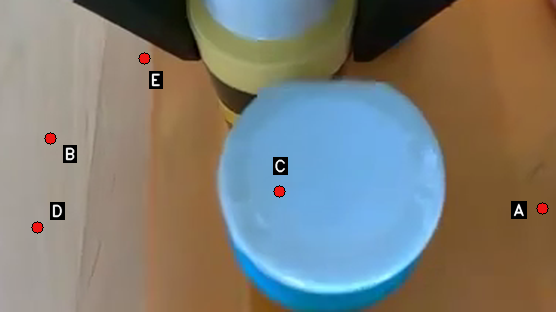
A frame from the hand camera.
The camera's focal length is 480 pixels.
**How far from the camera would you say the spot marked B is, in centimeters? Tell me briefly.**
The spot marked B sits about 16.6 centimeters away.

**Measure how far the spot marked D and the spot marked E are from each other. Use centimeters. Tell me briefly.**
It comes to 6.4 centimeters.

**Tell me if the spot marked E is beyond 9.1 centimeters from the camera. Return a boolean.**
true

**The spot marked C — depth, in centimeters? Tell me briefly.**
About 5.4 centimeters from the camera.

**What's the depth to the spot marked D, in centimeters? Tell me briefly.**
It's about 15.8 centimeters away.

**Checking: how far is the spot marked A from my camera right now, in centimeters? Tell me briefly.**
The camera is 14.4 centimeters from the spot marked A.

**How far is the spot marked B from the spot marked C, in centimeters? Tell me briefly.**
About 13.5 centimeters.

